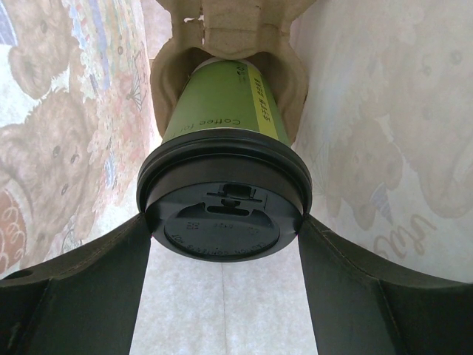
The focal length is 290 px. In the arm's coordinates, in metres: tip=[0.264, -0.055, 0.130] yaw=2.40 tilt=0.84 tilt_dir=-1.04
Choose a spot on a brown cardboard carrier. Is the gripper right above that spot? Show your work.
Brown cardboard carrier: at (248, 29)
Spot straight below the gripper: (226, 217)
Gap right in the picture: about -0.068 m (as if seen from straight overhead; perspective puts the point's pixel right of the landing spot)
Gap up in the picture: about 0.068 m
Picture right, in the arm's axes = (cos(yaw), sin(yaw)) = (cos(2.40), sin(2.40)) = (-0.737, 0.675)
Picture up, in the arm's axes = (-sin(yaw), cos(yaw)) = (-0.675, -0.737)
Move = gap right * picture right + gap up * picture up = -0.068 * (-0.737, 0.675) + 0.068 * (-0.675, -0.737) = (0.004, -0.096) m
New position = tip + move = (0.264, -0.055) + (0.004, -0.096) = (0.268, -0.151) m
Length of the move = sqrt(0.004^2 + (-0.096)^2) = 0.096 m
Lined up (within 0.02 m)? 0.096 >= 0.02, so no
